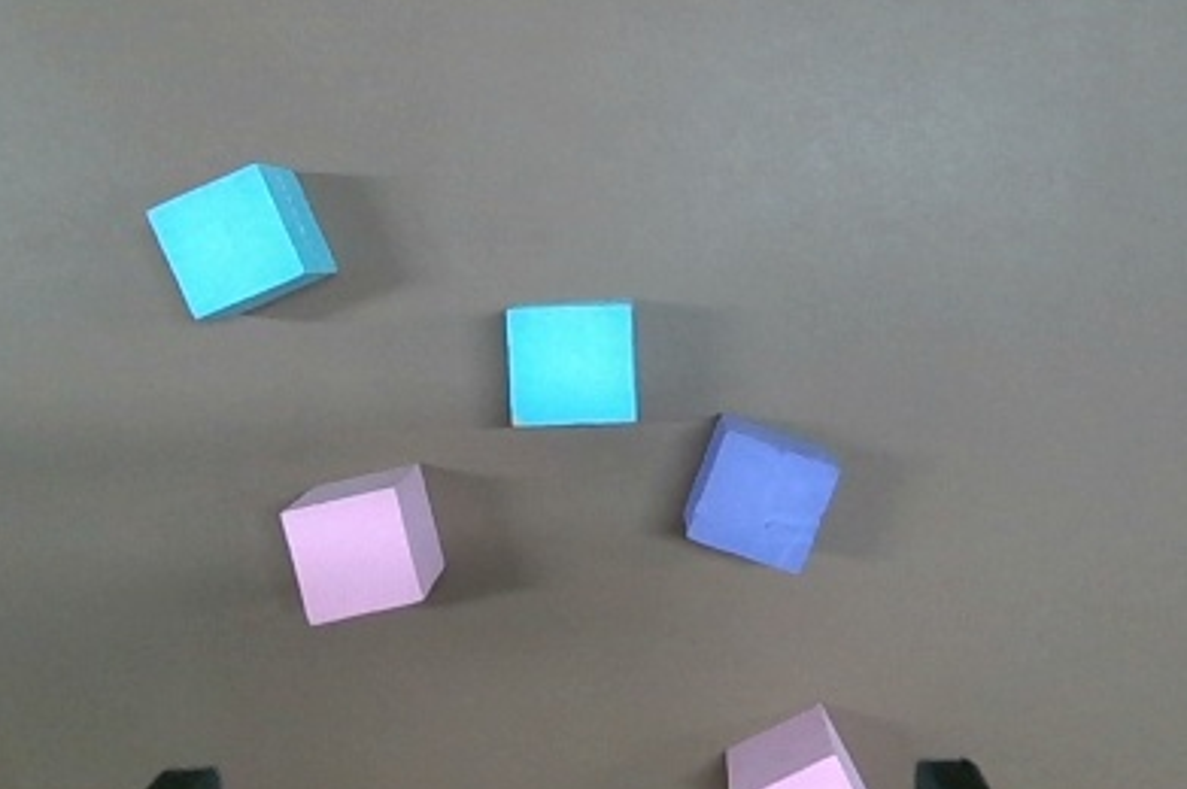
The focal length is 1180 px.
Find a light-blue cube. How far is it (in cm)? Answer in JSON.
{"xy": [241, 241], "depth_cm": 57.0}
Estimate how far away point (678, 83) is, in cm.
61.5
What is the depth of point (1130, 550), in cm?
63.1
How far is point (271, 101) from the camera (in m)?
0.622
